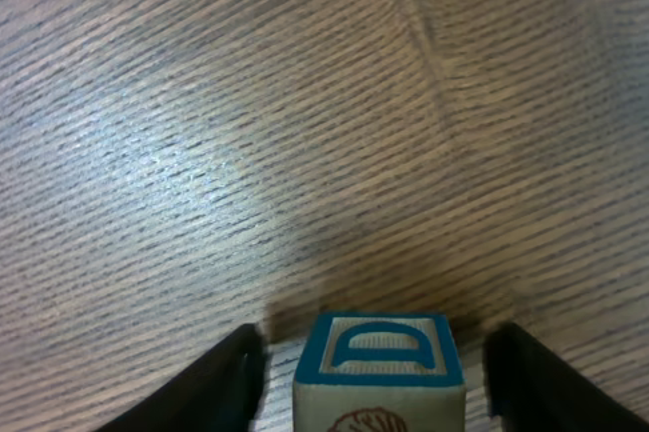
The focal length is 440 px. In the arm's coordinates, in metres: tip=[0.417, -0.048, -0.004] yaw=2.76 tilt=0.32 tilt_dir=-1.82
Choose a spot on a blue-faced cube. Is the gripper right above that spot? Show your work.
Blue-faced cube: at (379, 384)
Going straight down, the gripper lands at: (377, 346)
Offset right in the picture ~ 0.001 m
Offset up in the picture ~ 0.007 m (measured in the arm's xy plane; from this camera angle, the point appears below the landing spot)
Picture right, in the arm's axes = (cos(yaw), sin(yaw)) = (cos(2.76), sin(2.76)) = (-0.928, 0.372)
Picture up, in the arm's axes = (-sin(yaw), cos(yaw)) = (-0.372, -0.928)
Move = offset right * picture right + offset up * picture up = 0.001 * (-0.928, 0.372) + 0.007 * (-0.372, -0.928) = (-0.004, -0.006) m
Target = tip + move = (0.417, -0.048) + (-0.004, -0.006) = (0.413, -0.054) m
Length of the move = sqrt((-0.004)**2 + (-0.006)**2) = 0.007 m
Lined up (within 0.02 m)? 0.007 < 0.02, so yes
